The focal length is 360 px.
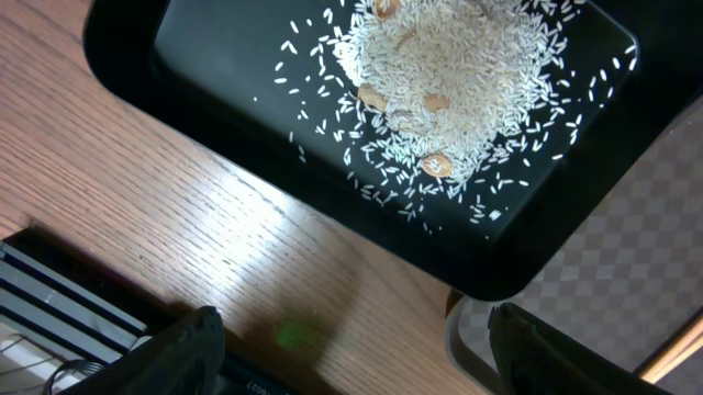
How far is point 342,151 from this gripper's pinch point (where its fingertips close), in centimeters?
14.5

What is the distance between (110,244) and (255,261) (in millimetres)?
102

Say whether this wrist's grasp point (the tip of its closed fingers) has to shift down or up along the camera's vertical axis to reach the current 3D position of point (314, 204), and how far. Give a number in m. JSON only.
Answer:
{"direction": "up", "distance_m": 0.030}

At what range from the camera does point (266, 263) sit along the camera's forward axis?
25.4cm

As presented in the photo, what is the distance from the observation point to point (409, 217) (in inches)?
9.49

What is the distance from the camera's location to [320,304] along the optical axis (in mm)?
265

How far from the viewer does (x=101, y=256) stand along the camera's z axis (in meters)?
0.250

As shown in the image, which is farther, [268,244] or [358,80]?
[268,244]

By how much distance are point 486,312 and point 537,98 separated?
155mm

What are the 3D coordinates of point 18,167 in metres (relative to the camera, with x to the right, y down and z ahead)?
(-0.219, -0.020, 0.230)

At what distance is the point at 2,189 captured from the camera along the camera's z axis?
23.4cm

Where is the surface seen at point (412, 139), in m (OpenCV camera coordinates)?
(0.036, -0.036, 0.223)

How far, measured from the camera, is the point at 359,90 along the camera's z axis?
0.213 meters

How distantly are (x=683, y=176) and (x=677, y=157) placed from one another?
0.049 ft

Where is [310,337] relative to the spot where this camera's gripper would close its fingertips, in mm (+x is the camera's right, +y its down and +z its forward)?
(-33, 74, 179)

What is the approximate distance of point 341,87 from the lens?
0.213m

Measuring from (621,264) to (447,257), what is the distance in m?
0.129

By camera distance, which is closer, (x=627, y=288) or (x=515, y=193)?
(x=515, y=193)

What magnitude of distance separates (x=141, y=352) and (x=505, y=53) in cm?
22.1

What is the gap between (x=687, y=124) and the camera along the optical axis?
22.3cm

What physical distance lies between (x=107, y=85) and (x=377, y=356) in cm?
25.2

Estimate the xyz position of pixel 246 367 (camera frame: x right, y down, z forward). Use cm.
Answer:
(-8.3, 13.1, 27.5)

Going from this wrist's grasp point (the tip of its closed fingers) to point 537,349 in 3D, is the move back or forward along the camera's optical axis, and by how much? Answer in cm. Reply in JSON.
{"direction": "back", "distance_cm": 2.2}

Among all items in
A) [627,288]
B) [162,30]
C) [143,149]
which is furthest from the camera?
[627,288]

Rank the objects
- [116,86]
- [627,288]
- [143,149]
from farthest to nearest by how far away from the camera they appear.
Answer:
1. [627,288]
2. [143,149]
3. [116,86]

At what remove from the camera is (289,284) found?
260mm

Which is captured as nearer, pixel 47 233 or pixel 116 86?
pixel 116 86
